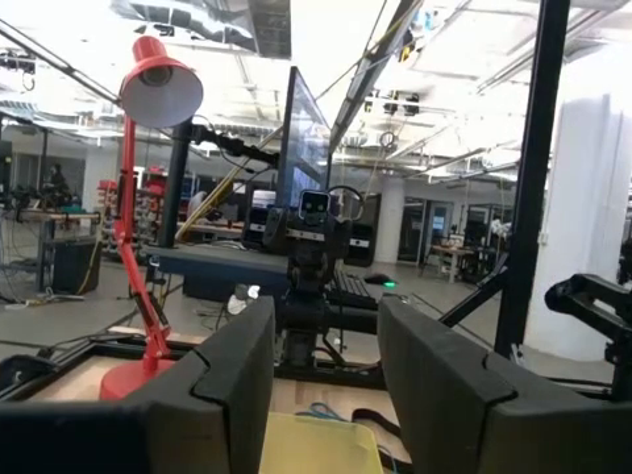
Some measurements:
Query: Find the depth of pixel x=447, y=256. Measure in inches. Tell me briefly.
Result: Pixel x=447, y=256 has a depth from the camera of 183.4 inches.
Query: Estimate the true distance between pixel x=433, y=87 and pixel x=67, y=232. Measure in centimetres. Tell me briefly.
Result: The 3D distance between pixel x=433, y=87 and pixel x=67, y=232 comes to 377.6 centimetres.
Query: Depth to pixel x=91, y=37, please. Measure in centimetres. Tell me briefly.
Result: The estimated depth of pixel x=91, y=37 from the camera is 372.3 centimetres.
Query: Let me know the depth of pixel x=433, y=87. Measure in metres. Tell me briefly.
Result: From the lens, pixel x=433, y=87 is about 4.206 metres away.
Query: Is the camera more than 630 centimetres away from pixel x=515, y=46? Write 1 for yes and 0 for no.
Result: 0
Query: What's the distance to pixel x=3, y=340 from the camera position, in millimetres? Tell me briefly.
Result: Pixel x=3, y=340 sits 2370 millimetres from the camera.
